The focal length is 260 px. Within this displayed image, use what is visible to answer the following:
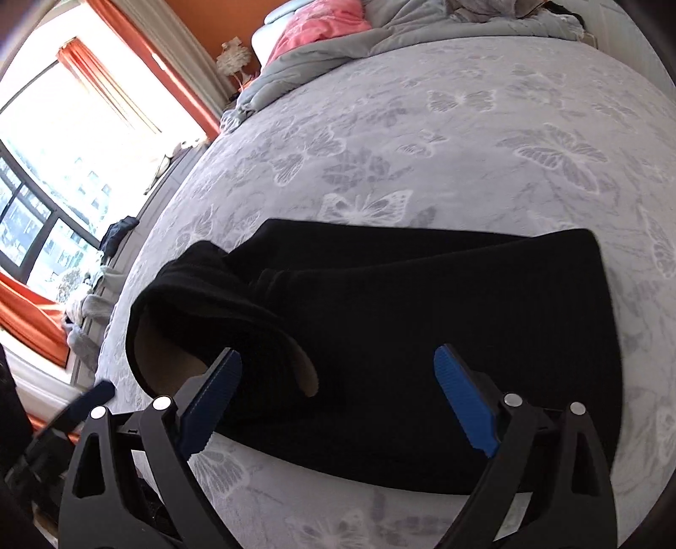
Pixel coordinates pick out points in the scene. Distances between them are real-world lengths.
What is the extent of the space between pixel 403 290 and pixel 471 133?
243 millimetres

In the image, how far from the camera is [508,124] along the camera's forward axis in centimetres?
24.8

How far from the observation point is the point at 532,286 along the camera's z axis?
0.142 meters

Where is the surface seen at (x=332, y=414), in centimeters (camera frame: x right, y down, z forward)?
(-0.3, 9.8, 16.3)

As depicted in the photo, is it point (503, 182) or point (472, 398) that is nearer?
point (472, 398)

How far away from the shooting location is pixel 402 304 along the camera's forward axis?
18.3 centimetres

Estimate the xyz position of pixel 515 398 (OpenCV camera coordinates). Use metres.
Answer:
(0.059, 0.041, 0.063)

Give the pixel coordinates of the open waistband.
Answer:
[168,362]

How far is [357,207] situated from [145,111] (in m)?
2.455

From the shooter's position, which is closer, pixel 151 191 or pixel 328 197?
pixel 328 197

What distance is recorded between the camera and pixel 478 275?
0.543 ft

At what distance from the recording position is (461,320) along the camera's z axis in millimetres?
157

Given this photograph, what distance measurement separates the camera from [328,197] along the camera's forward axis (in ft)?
1.032

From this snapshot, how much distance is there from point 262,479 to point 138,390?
28.6cm

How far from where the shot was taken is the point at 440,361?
0.339 feet

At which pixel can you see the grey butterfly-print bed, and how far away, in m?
[422,126], 0.316 m

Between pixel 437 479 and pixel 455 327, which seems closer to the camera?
pixel 437 479

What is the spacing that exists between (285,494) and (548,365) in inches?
8.27

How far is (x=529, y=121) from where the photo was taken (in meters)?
0.235

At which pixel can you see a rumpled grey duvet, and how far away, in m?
(338, 55), 0.732 m
